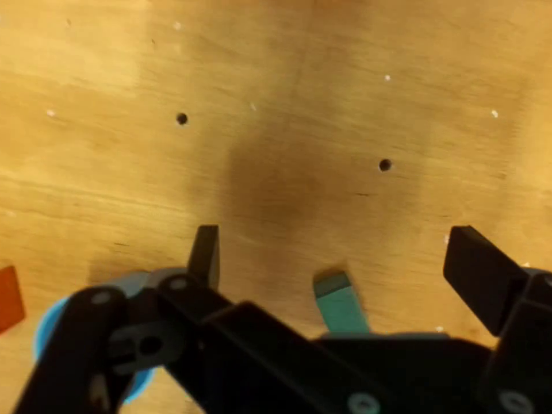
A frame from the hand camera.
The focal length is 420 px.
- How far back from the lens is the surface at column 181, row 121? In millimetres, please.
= 329
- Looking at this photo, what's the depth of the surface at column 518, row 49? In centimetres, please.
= 31.3
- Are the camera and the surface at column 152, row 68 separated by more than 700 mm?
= no
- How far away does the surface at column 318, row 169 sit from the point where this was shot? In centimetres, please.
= 32.5
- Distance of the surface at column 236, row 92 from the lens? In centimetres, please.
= 32.2
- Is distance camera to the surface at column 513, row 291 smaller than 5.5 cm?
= no
